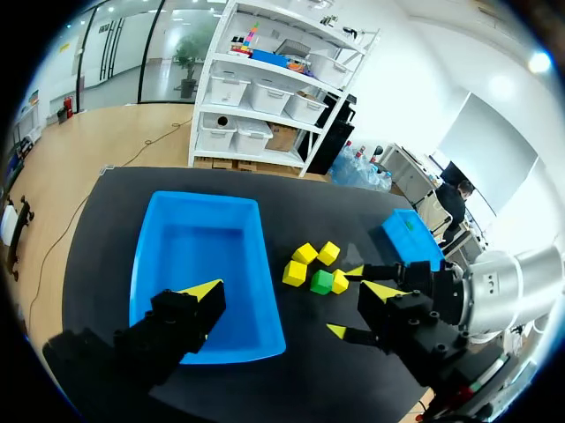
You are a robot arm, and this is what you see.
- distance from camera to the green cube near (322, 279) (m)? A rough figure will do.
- Roughly 0.30 m from the viewpoint.
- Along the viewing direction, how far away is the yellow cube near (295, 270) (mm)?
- 290 mm.
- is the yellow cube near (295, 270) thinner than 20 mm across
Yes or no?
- No
